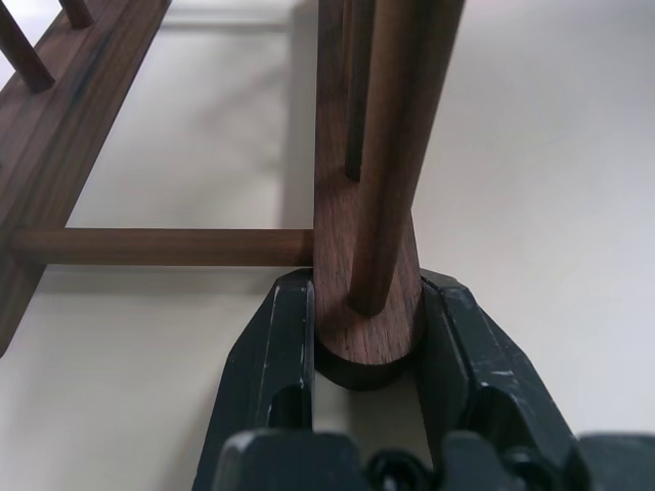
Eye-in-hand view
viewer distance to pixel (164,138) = 5.8 inches
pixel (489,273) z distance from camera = 4.4 inches
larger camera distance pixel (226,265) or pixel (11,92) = pixel (11,92)
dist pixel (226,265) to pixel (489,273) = 2.8 inches
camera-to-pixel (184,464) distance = 3.3 inches
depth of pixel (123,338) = 4.1 inches
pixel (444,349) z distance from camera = 2.8 inches
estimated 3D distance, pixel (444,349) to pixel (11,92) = 6.0 inches
